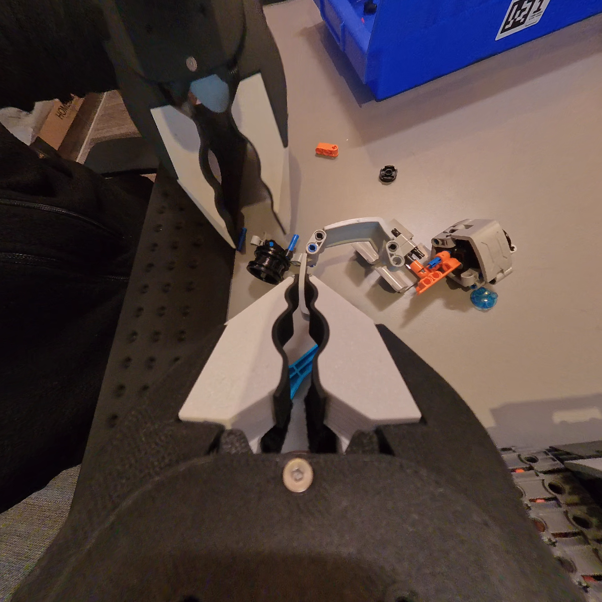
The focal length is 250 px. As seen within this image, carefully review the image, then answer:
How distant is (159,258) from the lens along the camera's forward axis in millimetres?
234

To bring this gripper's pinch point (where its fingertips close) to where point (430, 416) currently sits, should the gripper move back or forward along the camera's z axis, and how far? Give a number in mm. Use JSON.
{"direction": "back", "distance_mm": 88}

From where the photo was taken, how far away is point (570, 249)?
0.610 feet

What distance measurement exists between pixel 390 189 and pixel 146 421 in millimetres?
248

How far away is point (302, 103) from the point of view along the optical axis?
293 millimetres

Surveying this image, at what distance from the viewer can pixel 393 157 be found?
244mm

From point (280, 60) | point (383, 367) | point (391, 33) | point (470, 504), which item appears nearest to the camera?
point (470, 504)

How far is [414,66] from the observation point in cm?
24.5

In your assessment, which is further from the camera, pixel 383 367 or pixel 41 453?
pixel 41 453

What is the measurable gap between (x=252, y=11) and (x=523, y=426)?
0.286 meters

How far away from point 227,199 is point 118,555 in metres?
0.258

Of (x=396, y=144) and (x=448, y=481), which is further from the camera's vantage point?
(x=396, y=144)

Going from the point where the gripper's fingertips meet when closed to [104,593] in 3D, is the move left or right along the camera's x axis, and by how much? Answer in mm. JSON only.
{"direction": "left", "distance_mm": 29}

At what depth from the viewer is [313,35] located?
0.330 m

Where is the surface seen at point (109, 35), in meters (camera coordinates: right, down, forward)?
(-0.180, -0.250, 0.238)

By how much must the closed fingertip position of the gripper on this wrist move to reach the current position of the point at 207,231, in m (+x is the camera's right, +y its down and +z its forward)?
(-0.088, -0.049, 0.082)

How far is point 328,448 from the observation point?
0.176 meters

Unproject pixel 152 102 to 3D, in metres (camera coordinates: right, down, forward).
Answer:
(-0.091, -0.122, 0.155)

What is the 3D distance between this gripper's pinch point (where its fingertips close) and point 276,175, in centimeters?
8.2

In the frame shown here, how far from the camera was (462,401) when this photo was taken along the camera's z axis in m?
0.068

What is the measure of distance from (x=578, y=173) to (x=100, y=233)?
0.406 metres

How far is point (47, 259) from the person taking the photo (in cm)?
18.8

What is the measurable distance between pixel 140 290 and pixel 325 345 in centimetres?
20.8

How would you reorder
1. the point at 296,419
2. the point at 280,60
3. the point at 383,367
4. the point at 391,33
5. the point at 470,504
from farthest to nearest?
the point at 391,33 → the point at 296,419 → the point at 280,60 → the point at 383,367 → the point at 470,504

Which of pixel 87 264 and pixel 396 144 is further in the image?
pixel 396 144

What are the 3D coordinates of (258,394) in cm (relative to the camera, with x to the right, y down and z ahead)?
(-1.2, 2.6, 6.9)

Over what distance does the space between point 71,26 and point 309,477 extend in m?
0.403
